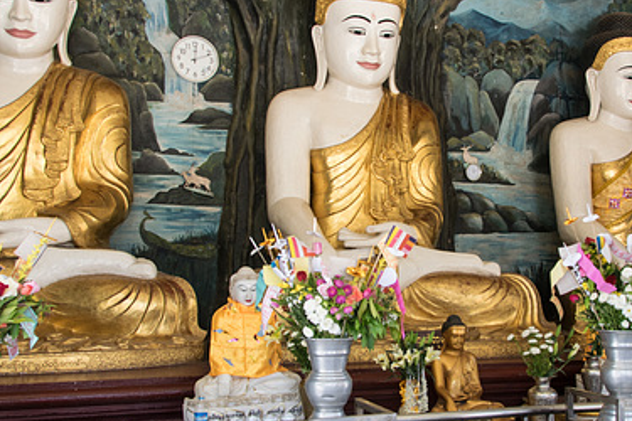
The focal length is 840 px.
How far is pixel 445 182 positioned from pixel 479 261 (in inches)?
47.1

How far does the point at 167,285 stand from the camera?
4579 mm

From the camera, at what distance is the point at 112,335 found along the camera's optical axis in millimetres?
4426

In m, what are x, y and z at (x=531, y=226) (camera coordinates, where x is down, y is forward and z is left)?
(0.13, 6.66, -1.75)

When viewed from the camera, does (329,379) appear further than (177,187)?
No

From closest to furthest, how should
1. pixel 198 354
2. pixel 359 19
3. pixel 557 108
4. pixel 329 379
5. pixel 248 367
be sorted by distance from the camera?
pixel 329 379
pixel 248 367
pixel 198 354
pixel 359 19
pixel 557 108

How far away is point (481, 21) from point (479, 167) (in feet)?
3.95

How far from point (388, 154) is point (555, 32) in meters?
2.25

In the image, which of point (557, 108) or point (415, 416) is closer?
point (415, 416)

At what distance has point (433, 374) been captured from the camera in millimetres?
4061

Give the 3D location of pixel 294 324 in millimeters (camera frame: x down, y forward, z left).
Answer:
(354, 2623, 66)

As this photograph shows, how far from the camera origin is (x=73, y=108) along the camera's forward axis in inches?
205

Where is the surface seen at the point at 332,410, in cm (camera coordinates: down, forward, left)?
(59, 248, -5)

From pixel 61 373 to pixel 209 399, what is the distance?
970 mm

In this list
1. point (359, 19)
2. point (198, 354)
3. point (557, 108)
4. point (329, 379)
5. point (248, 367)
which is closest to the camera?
point (329, 379)

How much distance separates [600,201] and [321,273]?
3.97 metres

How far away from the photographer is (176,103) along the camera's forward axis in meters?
5.87

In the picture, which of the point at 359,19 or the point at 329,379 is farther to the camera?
the point at 359,19

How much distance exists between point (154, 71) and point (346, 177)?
1.53m

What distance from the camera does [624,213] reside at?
19.6 ft

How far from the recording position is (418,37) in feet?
20.4

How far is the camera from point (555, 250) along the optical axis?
6.70 meters

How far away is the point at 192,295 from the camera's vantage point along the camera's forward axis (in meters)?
4.64
